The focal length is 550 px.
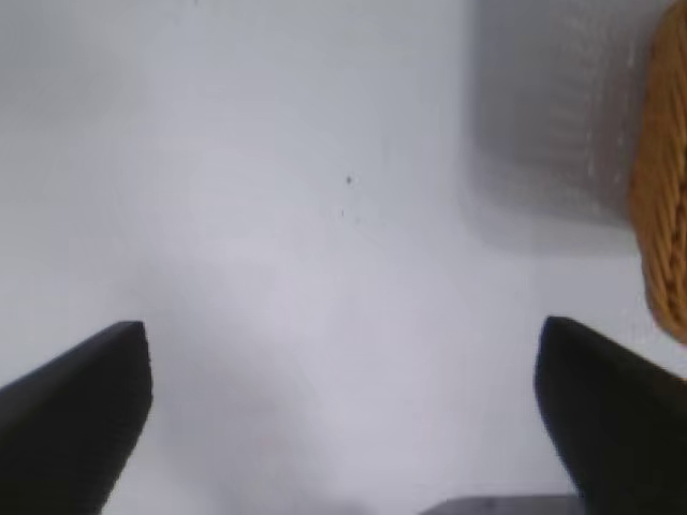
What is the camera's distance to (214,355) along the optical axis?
347 mm

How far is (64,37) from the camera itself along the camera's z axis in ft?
0.987

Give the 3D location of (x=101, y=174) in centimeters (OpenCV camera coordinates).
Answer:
(-14.2, -3.9, 31.9)

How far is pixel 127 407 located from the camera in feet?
0.367

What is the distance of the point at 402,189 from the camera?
321 mm

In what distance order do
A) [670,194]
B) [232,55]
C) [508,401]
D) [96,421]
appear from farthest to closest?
[508,401] > [232,55] > [670,194] > [96,421]

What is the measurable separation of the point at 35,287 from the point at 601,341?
331 millimetres

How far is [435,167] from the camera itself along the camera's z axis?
0.318 meters

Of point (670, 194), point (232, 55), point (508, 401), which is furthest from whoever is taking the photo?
point (508, 401)

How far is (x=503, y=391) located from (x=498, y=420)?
0.068 feet

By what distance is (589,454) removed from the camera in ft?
0.339

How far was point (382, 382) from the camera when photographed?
13.85 inches

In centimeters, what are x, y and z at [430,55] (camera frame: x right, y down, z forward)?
(4.4, -10.2, 30.2)

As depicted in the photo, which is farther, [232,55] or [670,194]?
[232,55]

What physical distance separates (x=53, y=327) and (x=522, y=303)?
28.8 cm

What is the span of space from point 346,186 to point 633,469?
0.246 m

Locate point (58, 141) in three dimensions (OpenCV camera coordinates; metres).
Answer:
(-0.164, -0.058, 0.315)

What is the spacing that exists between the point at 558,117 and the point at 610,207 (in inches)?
2.43

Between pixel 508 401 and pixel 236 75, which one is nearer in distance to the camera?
pixel 236 75

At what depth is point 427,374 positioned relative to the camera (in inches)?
13.80

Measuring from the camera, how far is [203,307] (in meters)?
0.339

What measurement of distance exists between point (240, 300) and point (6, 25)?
19.6 centimetres

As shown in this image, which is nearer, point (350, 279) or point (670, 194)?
point (670, 194)
